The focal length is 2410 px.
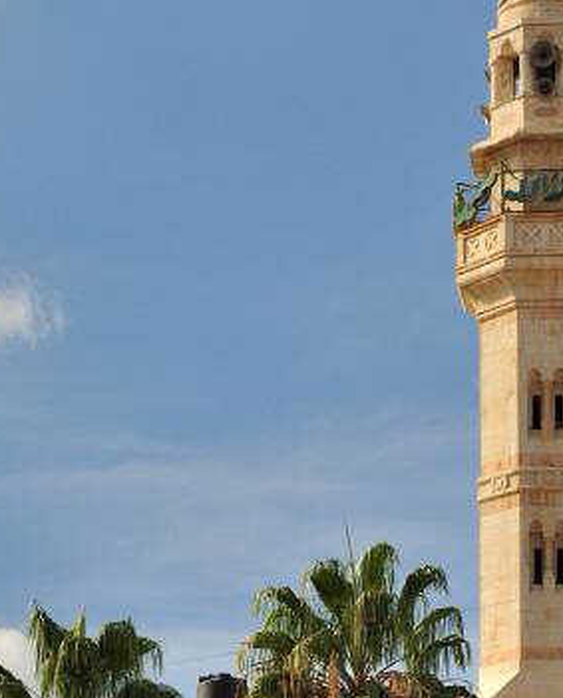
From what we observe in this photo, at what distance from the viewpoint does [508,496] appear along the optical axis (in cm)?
4740

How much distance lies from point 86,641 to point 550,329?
1367 centimetres

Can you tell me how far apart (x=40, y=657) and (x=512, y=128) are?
1690 cm

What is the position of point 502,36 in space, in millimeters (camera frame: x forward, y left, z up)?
(50950, -4647, 6567)

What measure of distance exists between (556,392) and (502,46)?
7770mm

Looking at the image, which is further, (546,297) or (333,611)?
(546,297)

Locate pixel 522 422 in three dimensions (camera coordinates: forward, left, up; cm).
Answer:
(4771, -477, -146)

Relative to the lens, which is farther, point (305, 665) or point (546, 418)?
point (546, 418)

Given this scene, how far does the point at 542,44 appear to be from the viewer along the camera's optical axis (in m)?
50.4

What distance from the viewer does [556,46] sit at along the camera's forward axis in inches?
1981

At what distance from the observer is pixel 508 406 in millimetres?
47939

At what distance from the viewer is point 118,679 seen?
128 feet

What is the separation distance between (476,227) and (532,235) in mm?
1488

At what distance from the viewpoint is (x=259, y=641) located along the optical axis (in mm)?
39039

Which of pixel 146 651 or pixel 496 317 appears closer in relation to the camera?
pixel 146 651

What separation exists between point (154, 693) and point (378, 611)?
154 inches

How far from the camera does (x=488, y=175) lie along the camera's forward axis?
4996cm

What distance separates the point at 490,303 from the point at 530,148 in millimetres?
3371

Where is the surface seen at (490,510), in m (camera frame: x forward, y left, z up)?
(47.68, -4.14, -3.19)

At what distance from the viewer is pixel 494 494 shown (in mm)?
47626

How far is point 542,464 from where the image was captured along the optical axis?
47425 mm
